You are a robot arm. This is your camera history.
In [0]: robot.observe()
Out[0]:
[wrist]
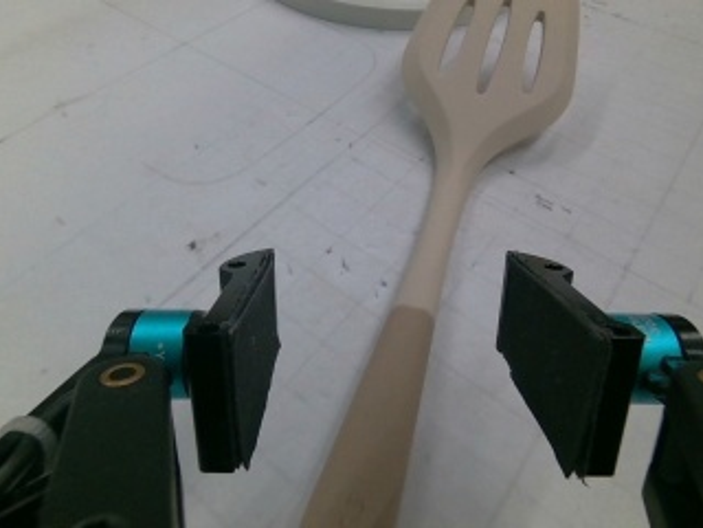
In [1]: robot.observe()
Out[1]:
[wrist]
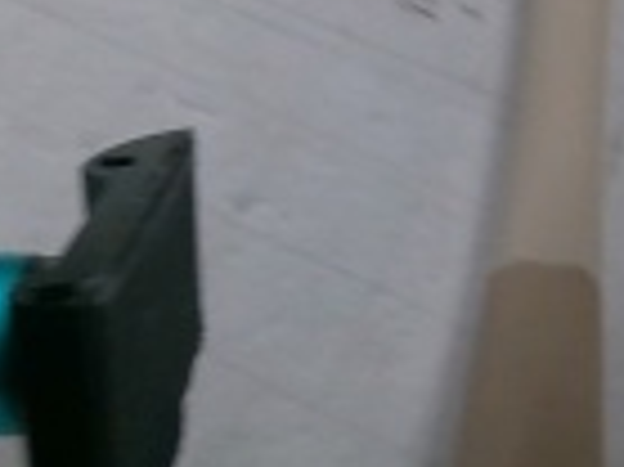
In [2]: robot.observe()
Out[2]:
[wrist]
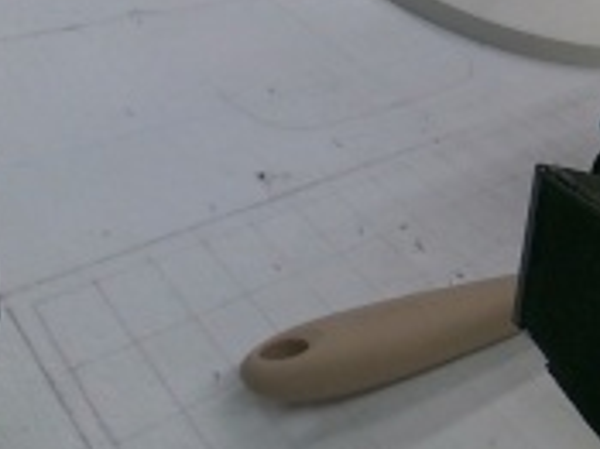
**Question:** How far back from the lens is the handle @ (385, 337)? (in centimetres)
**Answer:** 21.0

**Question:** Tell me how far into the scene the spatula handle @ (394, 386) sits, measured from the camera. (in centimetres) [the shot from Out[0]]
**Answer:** 15.4

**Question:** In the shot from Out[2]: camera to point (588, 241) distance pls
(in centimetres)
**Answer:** 9.5

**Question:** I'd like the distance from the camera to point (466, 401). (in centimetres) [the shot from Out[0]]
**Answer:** 15.4

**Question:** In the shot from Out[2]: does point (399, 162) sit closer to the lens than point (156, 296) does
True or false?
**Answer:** false

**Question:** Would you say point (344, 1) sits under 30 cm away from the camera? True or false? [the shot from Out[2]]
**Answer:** false

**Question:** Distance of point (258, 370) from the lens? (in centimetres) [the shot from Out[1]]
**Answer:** 13.5

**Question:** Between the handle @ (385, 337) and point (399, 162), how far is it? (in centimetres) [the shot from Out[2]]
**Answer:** 10.7

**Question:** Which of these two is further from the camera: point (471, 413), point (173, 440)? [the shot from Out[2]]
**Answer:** point (471, 413)

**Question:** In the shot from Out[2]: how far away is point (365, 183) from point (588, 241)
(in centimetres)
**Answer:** 19.1

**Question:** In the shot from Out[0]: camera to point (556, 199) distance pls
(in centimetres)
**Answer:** 20.8

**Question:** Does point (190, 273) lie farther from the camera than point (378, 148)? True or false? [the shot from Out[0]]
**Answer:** false

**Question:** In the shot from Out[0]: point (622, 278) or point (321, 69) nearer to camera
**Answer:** point (622, 278)

